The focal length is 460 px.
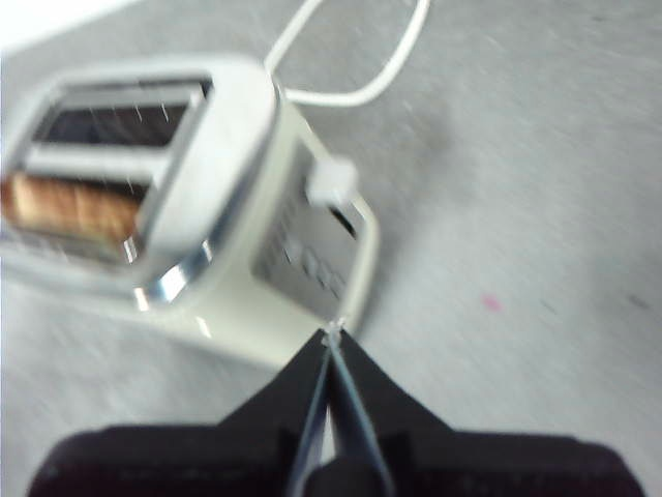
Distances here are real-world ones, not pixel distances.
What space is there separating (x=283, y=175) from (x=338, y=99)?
0.807ft

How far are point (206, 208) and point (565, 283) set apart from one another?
23.9 cm

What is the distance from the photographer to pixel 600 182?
334 mm

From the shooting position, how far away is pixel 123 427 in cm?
5.8

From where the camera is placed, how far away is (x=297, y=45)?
538mm

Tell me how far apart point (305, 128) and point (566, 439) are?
235 millimetres

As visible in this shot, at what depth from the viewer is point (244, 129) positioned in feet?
0.789

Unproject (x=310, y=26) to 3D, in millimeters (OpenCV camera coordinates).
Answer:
(-33, -256, 543)

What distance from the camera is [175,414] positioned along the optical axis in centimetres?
40.2

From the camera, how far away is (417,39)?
0.465m

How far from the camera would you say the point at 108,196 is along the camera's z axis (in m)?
0.248

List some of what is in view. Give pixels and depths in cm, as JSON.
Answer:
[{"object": "button", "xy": [331, 181], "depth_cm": 25.6}]

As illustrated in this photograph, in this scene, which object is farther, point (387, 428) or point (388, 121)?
point (388, 121)

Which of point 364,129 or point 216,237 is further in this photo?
point 364,129

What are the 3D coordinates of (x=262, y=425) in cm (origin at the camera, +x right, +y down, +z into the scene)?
(-1.3, 3.0, 7.9)

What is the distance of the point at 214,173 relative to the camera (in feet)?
0.773

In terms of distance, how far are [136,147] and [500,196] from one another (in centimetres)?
25.9

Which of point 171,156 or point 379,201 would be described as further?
point 379,201
